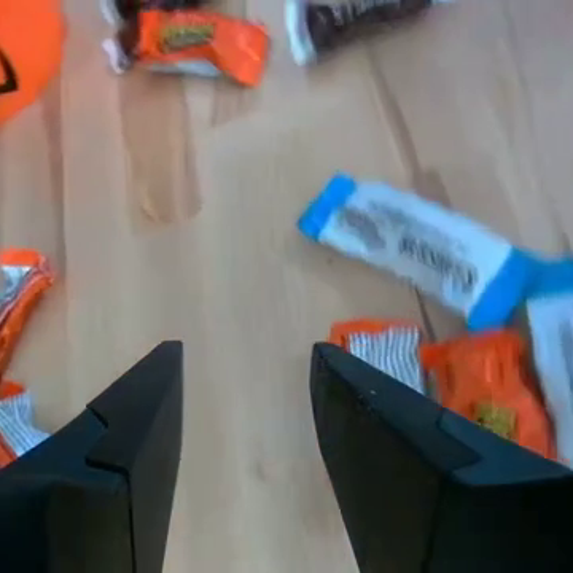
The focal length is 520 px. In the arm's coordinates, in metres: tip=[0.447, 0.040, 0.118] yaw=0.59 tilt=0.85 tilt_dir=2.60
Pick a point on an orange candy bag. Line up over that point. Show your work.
Orange candy bag: pixel (201, 42)
Where the gripper would land: (364, 429)
Gap right in the picture ≈ -0.059 m
Gap up in the picture ≈ 0.202 m
Picture right, in the arm's axes = (cos(yaw), sin(yaw)) = (cos(0.59), sin(0.59)) = (0.831, 0.556)
Picture up, in the arm's axes = (-sin(yaw), cos(yaw)) = (-0.556, 0.831)
Move = gap right × picture right + gap up × picture up = -0.059 × (0.831, 0.556) + 0.202 × (-0.556, 0.831) = (-0.161, 0.135) m
New position = tip + move = (0.447, 0.040) + (-0.161, 0.135) = (0.286, 0.175) m
Length of the move = √((-0.161)² + 0.135²) = 0.210 m
Lined up before moving (within 0.02 m)? 0.210 ≥ 0.02, so no
